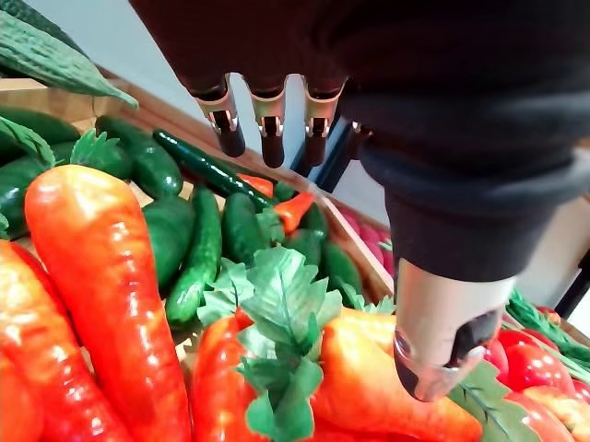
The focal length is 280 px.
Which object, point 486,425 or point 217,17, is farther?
point 486,425

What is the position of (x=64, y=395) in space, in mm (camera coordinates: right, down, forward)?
(-77, 54, 90)

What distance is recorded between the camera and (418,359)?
8.5 centimetres

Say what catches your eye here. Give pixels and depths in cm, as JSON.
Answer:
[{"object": "orange tapered carrots", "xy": [88, 267], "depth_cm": 10.2}]

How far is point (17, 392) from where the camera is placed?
78mm

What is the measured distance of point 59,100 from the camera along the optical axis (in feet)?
0.93

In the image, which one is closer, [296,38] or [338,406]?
[296,38]

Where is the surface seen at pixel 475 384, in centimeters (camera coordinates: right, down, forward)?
(8.8, 7.9, 14.3)

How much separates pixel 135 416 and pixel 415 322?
0.11 meters

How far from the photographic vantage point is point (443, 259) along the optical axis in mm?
68

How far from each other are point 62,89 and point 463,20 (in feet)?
1.22

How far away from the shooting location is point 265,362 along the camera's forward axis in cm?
11.6

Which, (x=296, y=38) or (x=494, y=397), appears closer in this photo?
(x=296, y=38)

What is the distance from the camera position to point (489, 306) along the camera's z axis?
7.1cm

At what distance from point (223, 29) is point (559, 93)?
72mm

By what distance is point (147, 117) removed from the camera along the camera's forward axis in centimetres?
51.6

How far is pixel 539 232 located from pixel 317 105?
0.386ft

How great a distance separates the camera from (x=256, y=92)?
0.14 meters
